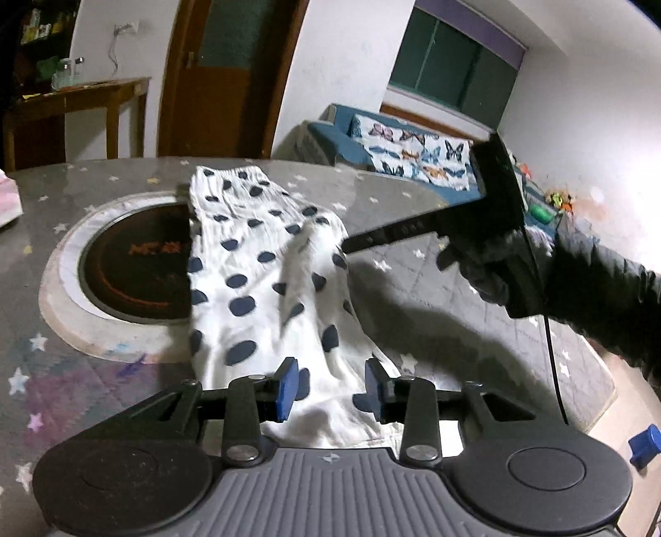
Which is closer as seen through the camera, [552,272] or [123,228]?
[552,272]

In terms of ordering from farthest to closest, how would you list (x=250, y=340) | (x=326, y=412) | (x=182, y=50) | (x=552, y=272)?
(x=182, y=50), (x=552, y=272), (x=250, y=340), (x=326, y=412)

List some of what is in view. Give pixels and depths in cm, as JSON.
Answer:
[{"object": "sofa", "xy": [413, 156], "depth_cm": 212.4}, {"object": "grey star-patterned table", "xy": [413, 288], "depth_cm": 36.7}, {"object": "round black hob", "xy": [136, 264], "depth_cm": 27.9}]

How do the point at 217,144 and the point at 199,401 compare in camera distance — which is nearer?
the point at 199,401

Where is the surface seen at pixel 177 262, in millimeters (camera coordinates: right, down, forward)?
(-166, -30, 299)

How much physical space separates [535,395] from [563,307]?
102 mm

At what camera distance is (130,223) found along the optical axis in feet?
1.082

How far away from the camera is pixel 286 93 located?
72.61 inches

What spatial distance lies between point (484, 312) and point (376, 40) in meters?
2.306

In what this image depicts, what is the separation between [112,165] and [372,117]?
2022 millimetres

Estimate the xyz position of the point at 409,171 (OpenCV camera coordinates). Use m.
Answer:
(0.553, -0.861, 2.056)

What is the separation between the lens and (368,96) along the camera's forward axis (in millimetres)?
2018

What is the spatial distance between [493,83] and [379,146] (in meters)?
2.271

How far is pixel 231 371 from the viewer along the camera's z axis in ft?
0.624

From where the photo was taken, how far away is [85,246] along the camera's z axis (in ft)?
0.896

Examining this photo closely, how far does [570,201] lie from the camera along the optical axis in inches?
92.06

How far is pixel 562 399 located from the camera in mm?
275

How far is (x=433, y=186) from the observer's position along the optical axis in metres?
2.080
